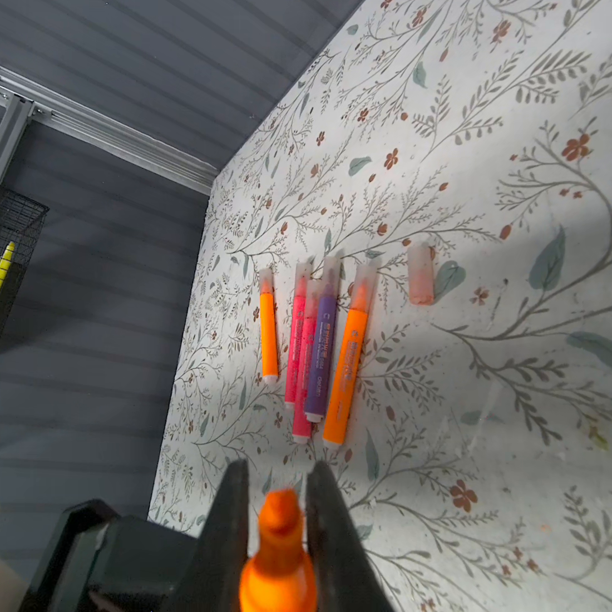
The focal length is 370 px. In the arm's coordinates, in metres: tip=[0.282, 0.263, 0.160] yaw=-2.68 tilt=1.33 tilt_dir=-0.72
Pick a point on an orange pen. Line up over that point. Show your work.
Orange pen: at (274, 575)
Where the gripper would land: (276, 483)
Offset right in the image ≈ 0.023 m
Offset up in the image ≈ -0.017 m
Image right, in the arm's axes = (cos(yaw), sin(yaw)) = (cos(-2.68), sin(-2.68)) = (-0.895, -0.445)
Image up, in the arm's axes = (-sin(yaw), cos(yaw)) = (0.445, -0.895)
Move = offset right × image right + offset up × image up = 0.023 × (-0.895, -0.445) + (-0.017) × (0.445, -0.895) = (-0.028, 0.005) m
New position = tip + move = (0.282, 0.263) + (-0.028, 0.005) = (0.254, 0.268) m
Distance to move = √((-0.028)² + 0.005²) = 0.028 m
Lined up before moving (within 0.02 m)? 0.028 ≥ 0.02, so no
